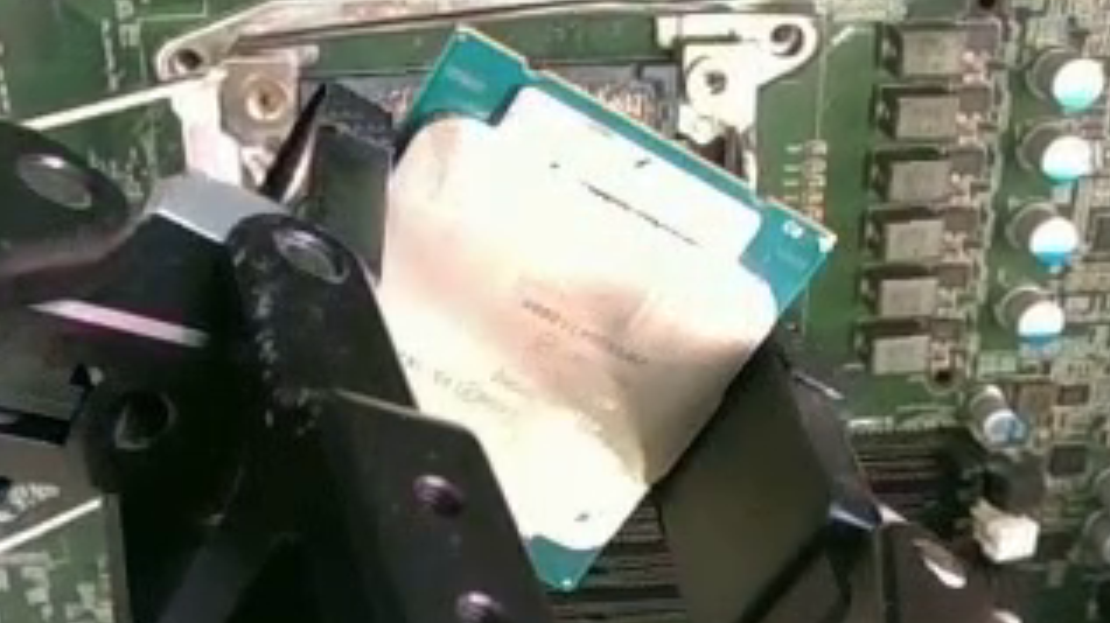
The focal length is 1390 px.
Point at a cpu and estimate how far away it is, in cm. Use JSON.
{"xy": [583, 306], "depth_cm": 14.7}
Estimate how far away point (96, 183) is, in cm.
10.9
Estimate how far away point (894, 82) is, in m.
0.22
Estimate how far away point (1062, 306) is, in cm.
24.2
